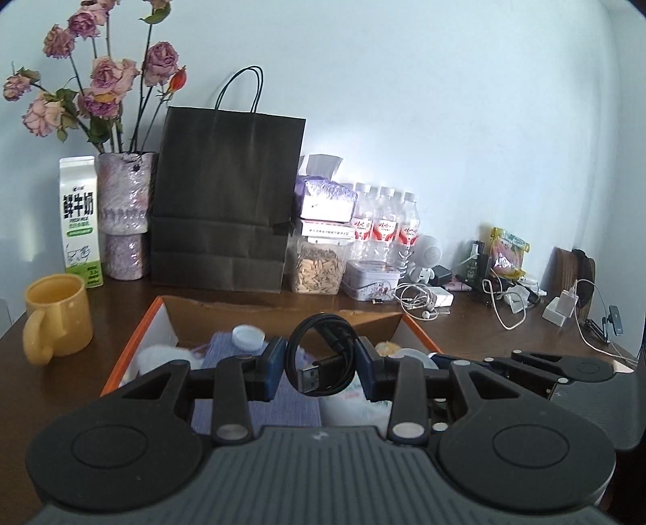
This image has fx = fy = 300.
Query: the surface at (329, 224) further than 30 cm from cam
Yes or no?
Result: Yes
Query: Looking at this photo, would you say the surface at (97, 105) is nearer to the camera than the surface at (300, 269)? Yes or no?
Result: Yes
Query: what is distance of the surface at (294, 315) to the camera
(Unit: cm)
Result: 38 cm
